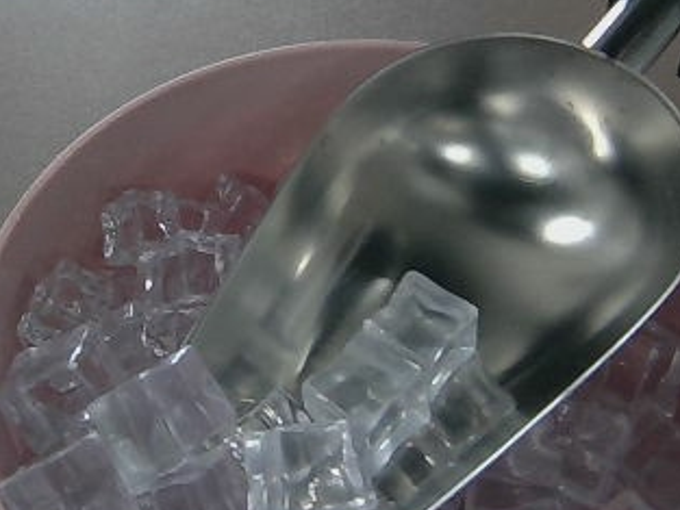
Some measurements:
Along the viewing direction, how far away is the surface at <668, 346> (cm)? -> 28.8 cm
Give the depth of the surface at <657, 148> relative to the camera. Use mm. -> 257 mm
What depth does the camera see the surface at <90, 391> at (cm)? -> 25.7 cm
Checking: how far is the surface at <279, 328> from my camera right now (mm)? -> 268 mm
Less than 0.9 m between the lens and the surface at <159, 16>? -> yep
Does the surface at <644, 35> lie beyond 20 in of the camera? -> nope
